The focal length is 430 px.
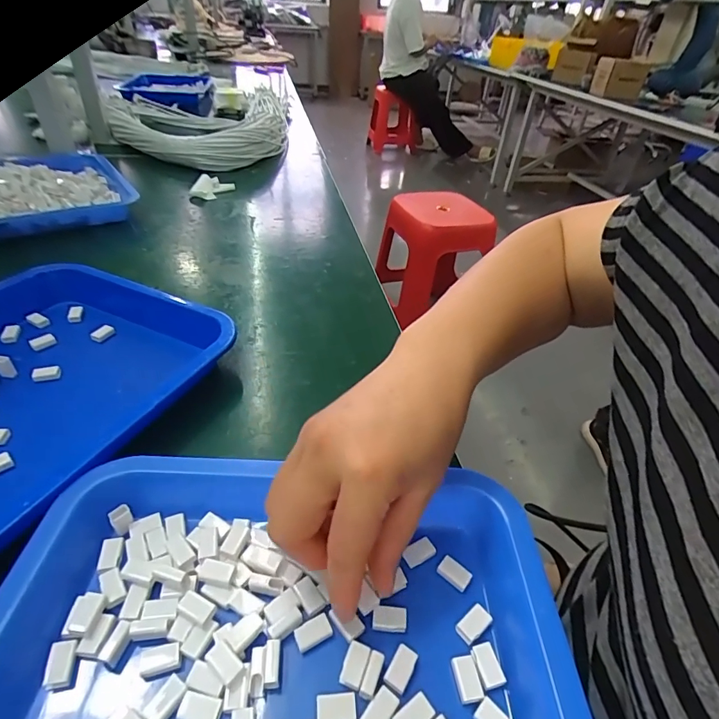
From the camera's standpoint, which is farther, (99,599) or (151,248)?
(151,248)

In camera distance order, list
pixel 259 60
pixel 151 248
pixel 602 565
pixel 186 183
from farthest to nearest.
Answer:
1. pixel 259 60
2. pixel 186 183
3. pixel 151 248
4. pixel 602 565

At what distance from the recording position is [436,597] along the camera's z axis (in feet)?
0.78

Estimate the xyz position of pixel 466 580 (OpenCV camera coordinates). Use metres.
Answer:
(0.060, 0.124, 0.242)

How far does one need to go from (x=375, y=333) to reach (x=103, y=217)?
424mm

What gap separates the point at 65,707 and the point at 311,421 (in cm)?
16.5

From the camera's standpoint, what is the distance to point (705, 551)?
15.1 cm

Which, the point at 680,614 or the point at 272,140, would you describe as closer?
the point at 680,614

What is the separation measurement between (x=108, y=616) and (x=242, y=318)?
0.913 feet

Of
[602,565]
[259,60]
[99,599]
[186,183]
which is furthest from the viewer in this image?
[259,60]

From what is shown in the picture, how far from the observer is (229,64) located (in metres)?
2.09

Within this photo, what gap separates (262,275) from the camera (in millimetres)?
511

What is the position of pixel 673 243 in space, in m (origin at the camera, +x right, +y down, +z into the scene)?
(0.166, -0.061, 0.229)

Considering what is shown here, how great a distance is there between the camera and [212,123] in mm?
1023

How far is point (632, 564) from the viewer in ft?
0.59

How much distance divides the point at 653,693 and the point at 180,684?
0.634 feet

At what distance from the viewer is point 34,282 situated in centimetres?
40.7

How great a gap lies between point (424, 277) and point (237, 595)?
138.3 cm

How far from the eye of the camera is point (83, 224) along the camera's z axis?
0.57 m

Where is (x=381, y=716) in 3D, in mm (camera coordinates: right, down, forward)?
(10, 160, 194)

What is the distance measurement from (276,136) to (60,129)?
1.282ft

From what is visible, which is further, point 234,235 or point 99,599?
point 234,235

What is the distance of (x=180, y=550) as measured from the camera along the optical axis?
0.24 m
